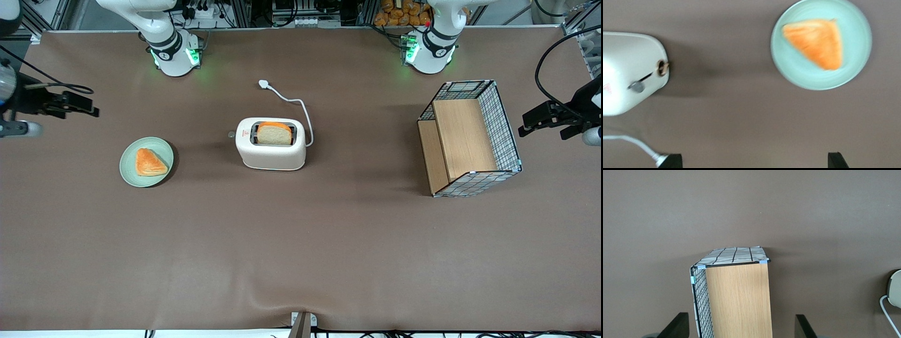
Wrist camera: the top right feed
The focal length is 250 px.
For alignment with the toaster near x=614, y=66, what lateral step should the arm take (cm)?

28.0 cm left.

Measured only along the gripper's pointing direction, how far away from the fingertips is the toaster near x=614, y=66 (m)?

0.291 m.

